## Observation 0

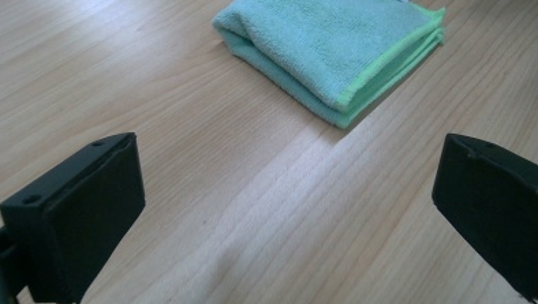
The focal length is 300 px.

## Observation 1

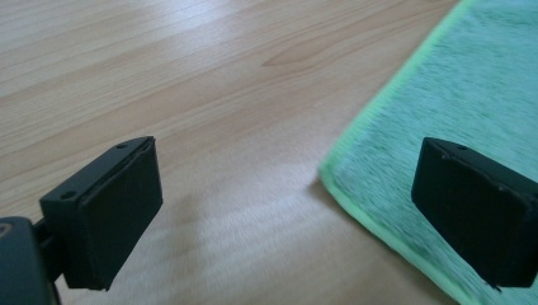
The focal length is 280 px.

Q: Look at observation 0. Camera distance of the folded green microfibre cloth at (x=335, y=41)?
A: 18.9 centimeters
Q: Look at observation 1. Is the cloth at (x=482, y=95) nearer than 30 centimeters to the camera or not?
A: yes
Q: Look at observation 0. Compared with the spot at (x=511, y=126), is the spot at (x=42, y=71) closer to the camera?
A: no
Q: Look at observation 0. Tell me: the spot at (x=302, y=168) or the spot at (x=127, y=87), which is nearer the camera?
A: the spot at (x=302, y=168)
